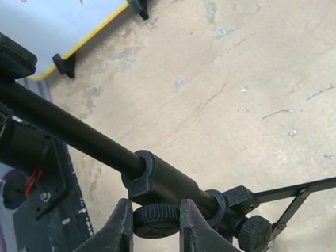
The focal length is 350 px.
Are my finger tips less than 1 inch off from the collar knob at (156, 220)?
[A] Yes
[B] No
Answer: A
